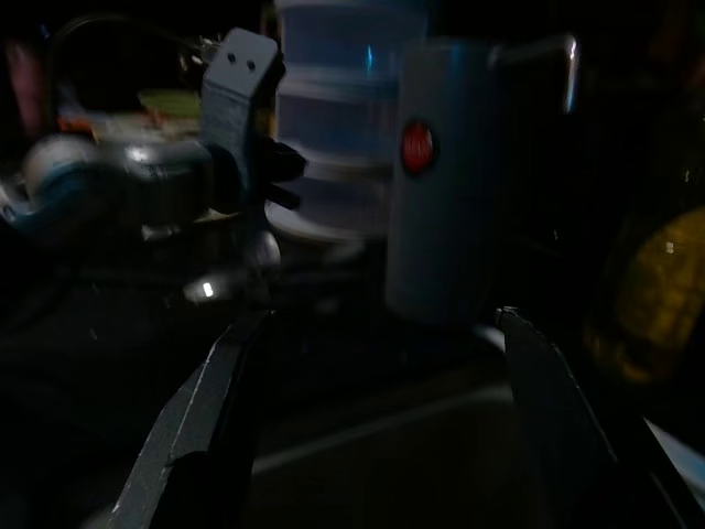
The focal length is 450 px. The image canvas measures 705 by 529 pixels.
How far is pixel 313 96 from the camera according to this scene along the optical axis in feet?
1.71

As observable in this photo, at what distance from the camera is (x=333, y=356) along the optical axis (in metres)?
0.36

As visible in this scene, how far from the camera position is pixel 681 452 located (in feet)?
1.04

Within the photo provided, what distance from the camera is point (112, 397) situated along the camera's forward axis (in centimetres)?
28.4

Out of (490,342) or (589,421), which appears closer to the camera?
(589,421)

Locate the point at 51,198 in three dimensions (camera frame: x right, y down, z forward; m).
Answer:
(-0.178, -0.032, 0.263)

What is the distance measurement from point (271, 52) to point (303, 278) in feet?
0.76

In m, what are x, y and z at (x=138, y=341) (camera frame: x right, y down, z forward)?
(-0.164, 0.067, 0.342)

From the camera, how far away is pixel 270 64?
32.7 cm

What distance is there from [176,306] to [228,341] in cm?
33.6

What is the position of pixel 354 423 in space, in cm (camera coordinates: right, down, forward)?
(0.1, 12.3, 32.2)

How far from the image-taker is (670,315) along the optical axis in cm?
35.8

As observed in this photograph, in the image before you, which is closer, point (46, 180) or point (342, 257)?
point (46, 180)

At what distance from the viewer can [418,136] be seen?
14.54 inches

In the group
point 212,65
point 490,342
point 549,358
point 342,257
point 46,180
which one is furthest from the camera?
point 342,257

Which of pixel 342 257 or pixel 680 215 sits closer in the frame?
pixel 680 215

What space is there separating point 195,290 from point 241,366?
0.37 m

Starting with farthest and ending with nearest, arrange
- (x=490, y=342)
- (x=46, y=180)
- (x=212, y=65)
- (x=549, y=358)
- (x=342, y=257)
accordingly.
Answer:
(x=342, y=257), (x=490, y=342), (x=212, y=65), (x=46, y=180), (x=549, y=358)

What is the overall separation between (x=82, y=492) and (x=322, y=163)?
0.40 meters

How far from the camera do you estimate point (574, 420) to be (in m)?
0.07

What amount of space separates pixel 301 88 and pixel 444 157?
9.44 inches

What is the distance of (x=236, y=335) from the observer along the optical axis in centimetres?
8.9

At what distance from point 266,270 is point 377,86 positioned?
0.789 ft
